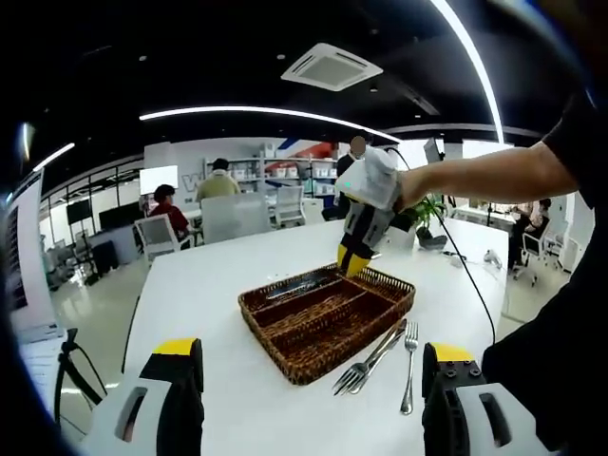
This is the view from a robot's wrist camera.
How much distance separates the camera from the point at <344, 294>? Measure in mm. 495 millimeters
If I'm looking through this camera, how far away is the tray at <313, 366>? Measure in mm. 256 millimeters
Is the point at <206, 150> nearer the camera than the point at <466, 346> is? no
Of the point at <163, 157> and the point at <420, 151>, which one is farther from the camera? the point at <420, 151>
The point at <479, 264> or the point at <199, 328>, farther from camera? the point at <479, 264>
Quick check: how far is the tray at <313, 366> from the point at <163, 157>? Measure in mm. 4807 millimeters
